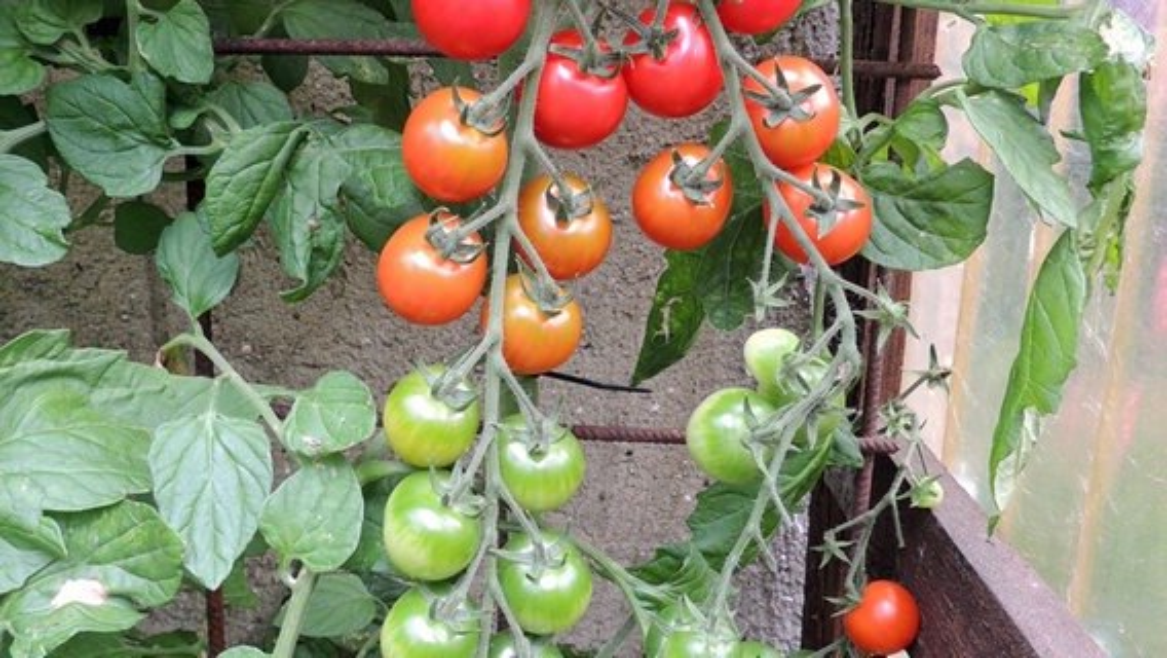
### From where this photo was taken, how far away is the red tomato seen at 576,99 (millimetres)? Just the number.
518

### From where this photo was taken, how far away is the green unripe tomato seen at 428,529 (millimetres)? Just the number.
506

### From where this photo was taken, how far away is the tomato leaf seen at 1038,364 (millimetres)? Just the number.
554

### From where this photo was taken, how far away is the point at 531,208 (millimetres)? Just the number.
533

### From where this photo was taken, how far away is the point at 3,313 (millimetres)? Just the number.
809

### From where this photo was taken, how far away is the point at 440,550 (millimetres)? Just the number.
508

### How far back from the lens is the point at 91,319 (millimetres)? Just the number.
825

### Straight-line distance, the green unripe tomato seen at 428,529 to the red tomato seen at 576,99 (millimetres)? Just the number.
130

